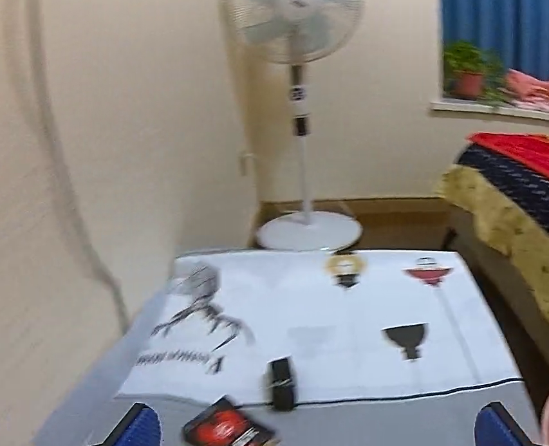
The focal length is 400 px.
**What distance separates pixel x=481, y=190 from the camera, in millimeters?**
It's 948 millimeters away.

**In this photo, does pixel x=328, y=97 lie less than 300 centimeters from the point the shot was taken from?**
yes

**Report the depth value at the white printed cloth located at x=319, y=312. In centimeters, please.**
The depth is 53.4 centimeters.

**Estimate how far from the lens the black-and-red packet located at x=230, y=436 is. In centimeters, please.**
Looks like 34.7 centimeters.

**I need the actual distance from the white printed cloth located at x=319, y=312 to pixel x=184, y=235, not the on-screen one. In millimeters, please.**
Straight line: 340 millimeters.

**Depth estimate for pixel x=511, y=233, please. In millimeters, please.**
That's 796 millimeters.

